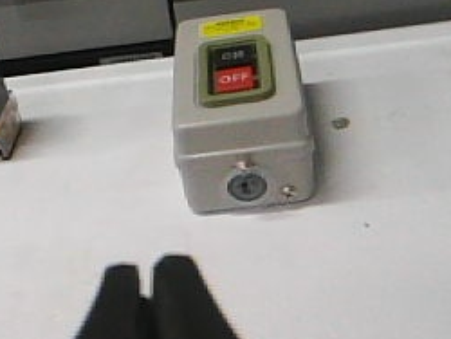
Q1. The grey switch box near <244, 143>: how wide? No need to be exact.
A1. 6cm

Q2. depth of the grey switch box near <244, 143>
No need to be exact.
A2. 37cm

